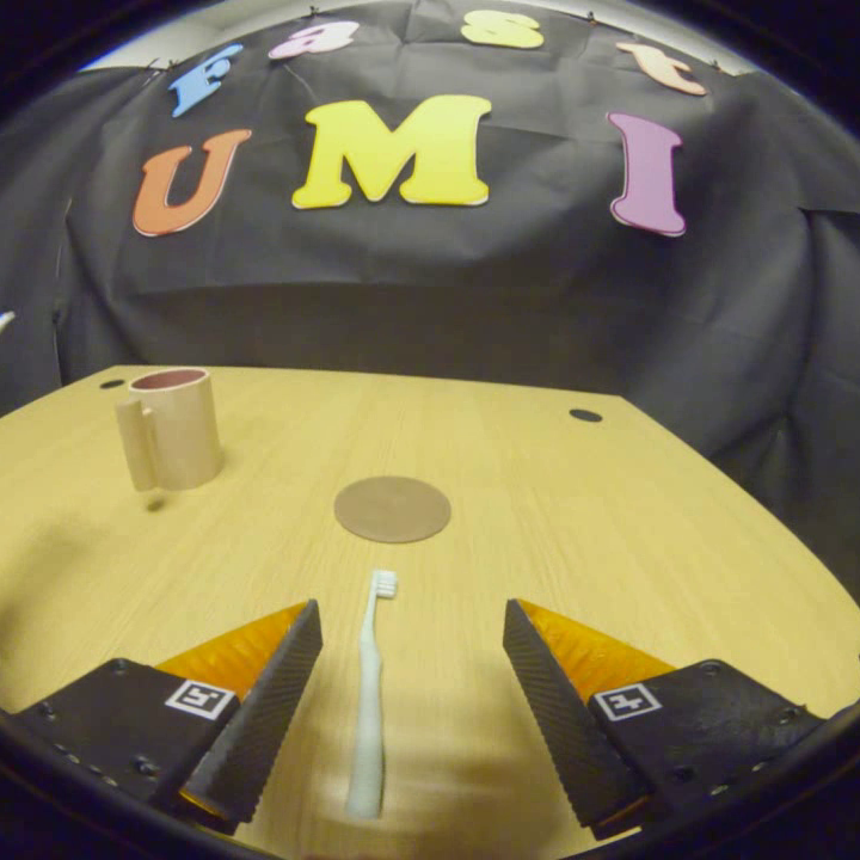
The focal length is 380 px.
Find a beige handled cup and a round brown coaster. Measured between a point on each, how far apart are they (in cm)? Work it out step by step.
Beige handled cup: pixel (172, 428), depth ≈ 27.0 cm
Round brown coaster: pixel (392, 509), depth ≈ 30.2 cm
Offset across the image ≈ 19.9 cm
Depth offset = 30.2 − 27.0 = 3.2 cm
Distance = √(offset across the image² + depth offset²) = √(19.9² + 3.2²) = 20.2 cm
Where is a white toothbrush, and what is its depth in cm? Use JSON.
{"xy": [369, 693], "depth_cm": 14.1}
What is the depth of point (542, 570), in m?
0.241
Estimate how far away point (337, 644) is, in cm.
17.4
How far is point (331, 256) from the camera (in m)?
0.591
